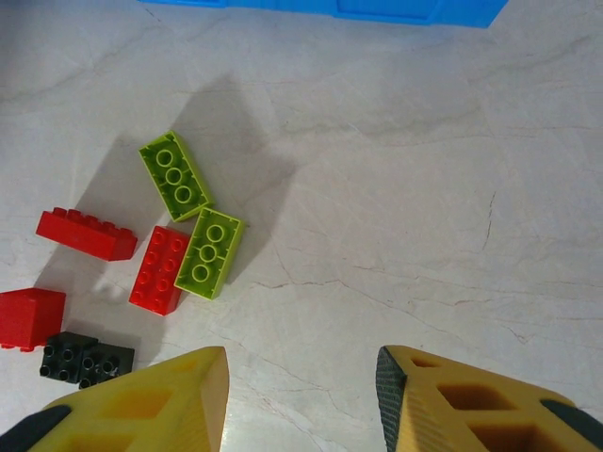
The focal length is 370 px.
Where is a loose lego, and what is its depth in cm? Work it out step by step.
Position in the image: (209, 252)
Edge pixels: (195, 293), (225, 214)
Apparent size = sqrt((225 - 195)^2 + (293 - 214)^2) = 85 px
Actual size ≈ 6.4 cm
Distance = focal length * actual size / apparent size = 370 * 6.4 / 85 = 27.9 cm
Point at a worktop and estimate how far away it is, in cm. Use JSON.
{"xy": [424, 188], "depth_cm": 28.6}
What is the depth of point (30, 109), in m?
0.317
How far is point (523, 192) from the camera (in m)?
0.279
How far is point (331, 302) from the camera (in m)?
0.290
